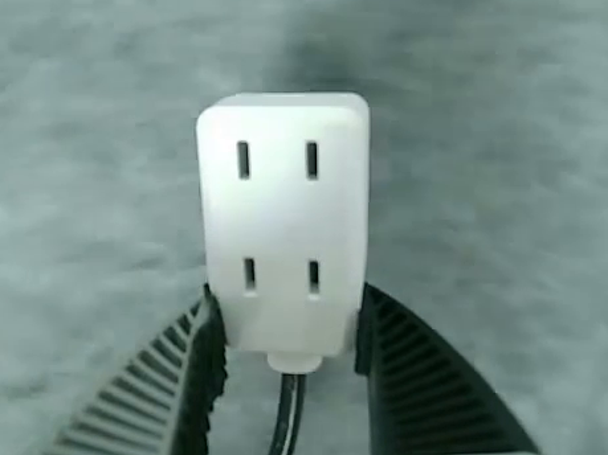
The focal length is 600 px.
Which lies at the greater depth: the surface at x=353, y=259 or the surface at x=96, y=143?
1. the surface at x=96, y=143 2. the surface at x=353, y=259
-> 1
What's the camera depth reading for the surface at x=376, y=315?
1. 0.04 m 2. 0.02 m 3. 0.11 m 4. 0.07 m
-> 3
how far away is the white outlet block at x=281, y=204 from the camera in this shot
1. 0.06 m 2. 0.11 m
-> 2
